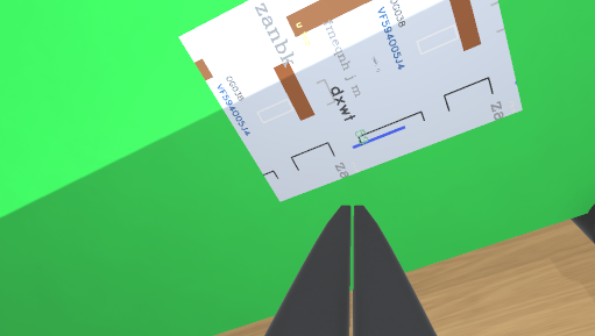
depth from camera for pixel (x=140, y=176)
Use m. About 0.453 m.
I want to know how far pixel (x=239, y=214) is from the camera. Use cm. About 45.6 cm.
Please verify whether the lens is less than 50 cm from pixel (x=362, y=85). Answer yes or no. Yes.
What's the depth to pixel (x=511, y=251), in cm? About 66.3 cm.
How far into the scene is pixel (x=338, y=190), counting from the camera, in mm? About 417 mm.
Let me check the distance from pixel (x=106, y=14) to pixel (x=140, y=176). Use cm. About 17.9 cm.
